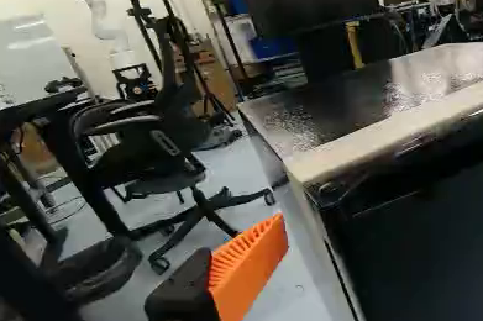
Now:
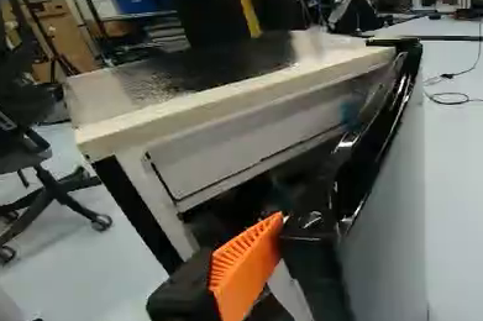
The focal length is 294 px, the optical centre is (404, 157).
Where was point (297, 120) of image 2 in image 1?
out of view
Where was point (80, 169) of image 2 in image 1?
[225, 189]
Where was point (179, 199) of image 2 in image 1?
hidden
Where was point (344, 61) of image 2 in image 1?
out of view
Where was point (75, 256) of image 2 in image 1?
hidden
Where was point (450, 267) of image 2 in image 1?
out of view
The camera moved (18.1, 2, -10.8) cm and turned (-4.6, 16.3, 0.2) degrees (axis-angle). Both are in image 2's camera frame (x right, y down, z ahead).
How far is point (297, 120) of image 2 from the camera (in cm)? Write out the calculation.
Same point in image 1: out of view, so can't triangulate
Estimated depth ~ 50.2 cm
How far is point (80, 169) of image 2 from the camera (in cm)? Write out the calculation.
Same point in image 1: (225, 189)
Lens distortion: too large to triangulate
Estimated depth ~ 139.7 cm
